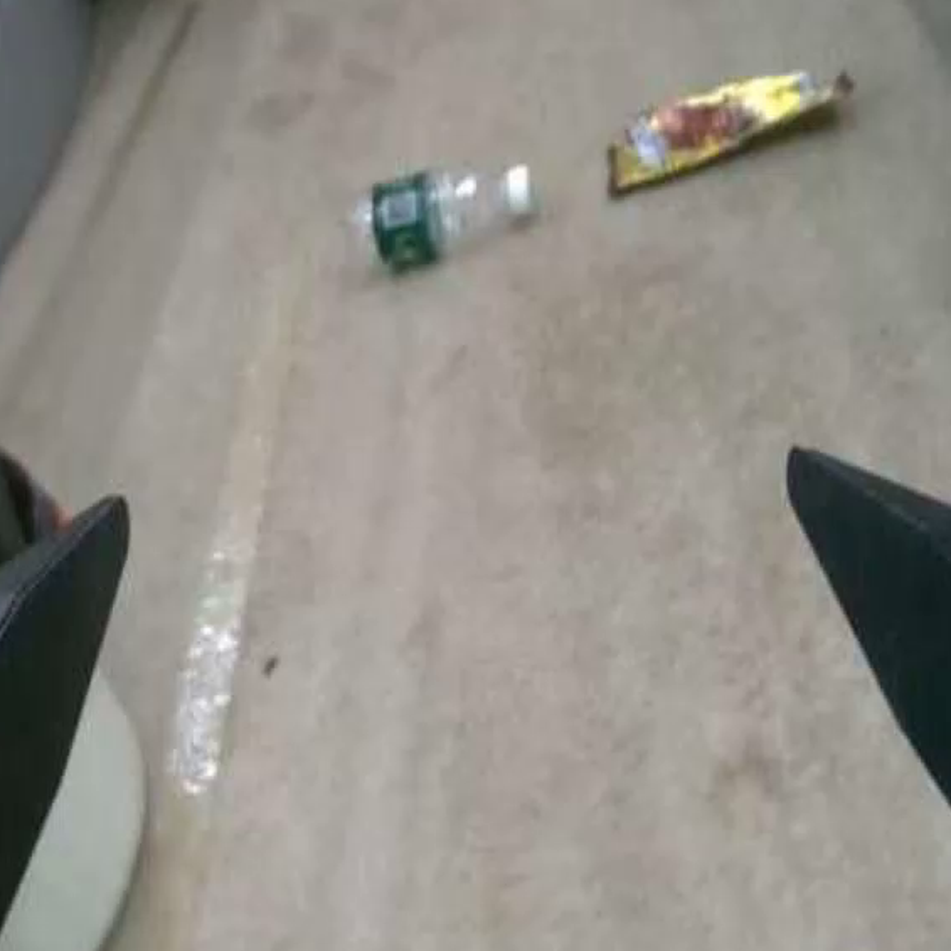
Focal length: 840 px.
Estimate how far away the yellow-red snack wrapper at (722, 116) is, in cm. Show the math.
Actual span ≈ 5.8 cm
Endpoints: (713, 90), (736, 150)
Span in the image = sqrt((736 - 713)^2 + (150 - 90)^2) = 64 px
Depth = focal length * actual span / span in the image = 840 * 5.8 / 64 = 76.1 cm
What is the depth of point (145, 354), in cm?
88.8
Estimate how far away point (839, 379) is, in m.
0.557
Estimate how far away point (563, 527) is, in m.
0.569
